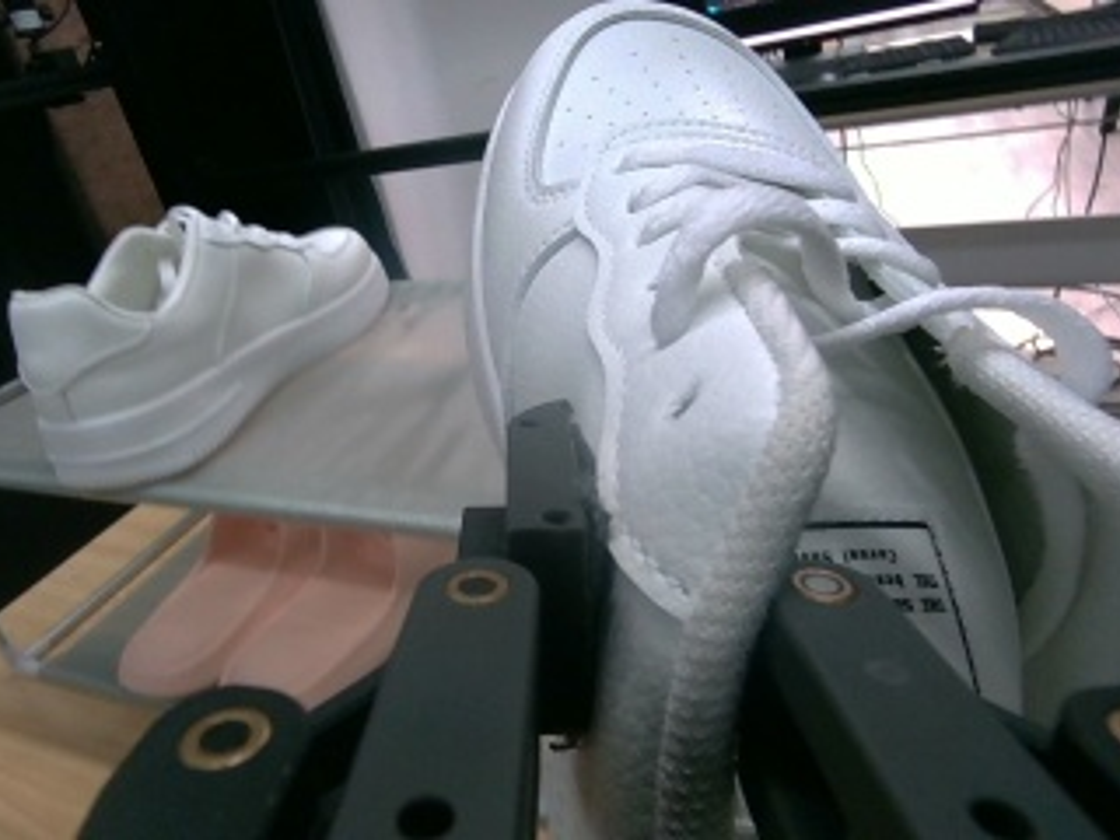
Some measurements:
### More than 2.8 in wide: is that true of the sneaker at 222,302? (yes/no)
Yes.

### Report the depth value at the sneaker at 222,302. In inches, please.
Around 15.6 in.

